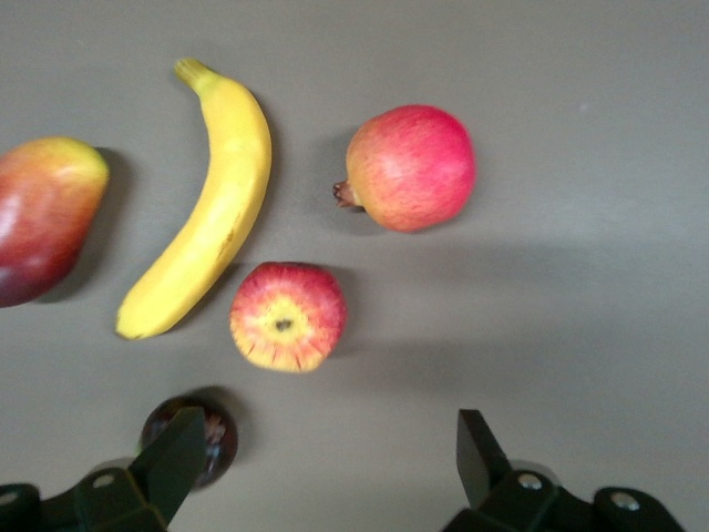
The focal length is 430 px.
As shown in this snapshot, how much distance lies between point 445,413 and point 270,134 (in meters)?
0.235

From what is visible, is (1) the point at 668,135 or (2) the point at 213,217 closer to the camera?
(2) the point at 213,217

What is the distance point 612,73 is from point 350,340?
262mm

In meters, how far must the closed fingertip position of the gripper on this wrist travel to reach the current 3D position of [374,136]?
0.155

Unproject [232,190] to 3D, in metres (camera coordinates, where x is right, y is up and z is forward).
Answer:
(-0.078, 0.050, 0.265)

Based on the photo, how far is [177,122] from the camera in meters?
0.299

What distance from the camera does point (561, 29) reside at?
0.295 meters

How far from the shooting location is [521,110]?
0.299 m

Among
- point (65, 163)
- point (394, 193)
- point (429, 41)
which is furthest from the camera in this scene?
point (429, 41)

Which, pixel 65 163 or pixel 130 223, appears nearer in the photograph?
pixel 65 163

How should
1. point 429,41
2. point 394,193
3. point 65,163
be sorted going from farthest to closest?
point 429,41 > point 65,163 > point 394,193

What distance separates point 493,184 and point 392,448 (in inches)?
8.00

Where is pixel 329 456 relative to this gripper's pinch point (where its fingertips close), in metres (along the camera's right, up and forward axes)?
(-0.011, -0.073, 0.149)

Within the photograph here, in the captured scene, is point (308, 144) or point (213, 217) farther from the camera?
point (308, 144)

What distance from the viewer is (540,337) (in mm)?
308

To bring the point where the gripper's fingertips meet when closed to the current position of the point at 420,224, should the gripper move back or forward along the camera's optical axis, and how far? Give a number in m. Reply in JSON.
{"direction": "forward", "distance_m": 0.093}

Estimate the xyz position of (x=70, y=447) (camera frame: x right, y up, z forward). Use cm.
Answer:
(-21.1, -12.9, 31.2)

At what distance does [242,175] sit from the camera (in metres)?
0.266

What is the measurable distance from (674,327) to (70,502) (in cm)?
36.2

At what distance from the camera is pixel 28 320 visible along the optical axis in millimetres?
307

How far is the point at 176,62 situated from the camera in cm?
29.7

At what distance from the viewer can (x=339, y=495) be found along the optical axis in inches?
12.39

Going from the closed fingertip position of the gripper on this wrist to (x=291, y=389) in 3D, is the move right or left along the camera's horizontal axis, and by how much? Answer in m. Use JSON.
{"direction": "left", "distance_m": 0.038}

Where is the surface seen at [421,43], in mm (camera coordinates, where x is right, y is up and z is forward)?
(44, 157, 296)

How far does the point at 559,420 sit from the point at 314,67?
0.308 meters

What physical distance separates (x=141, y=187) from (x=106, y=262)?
0.059 metres

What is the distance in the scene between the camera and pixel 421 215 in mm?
245
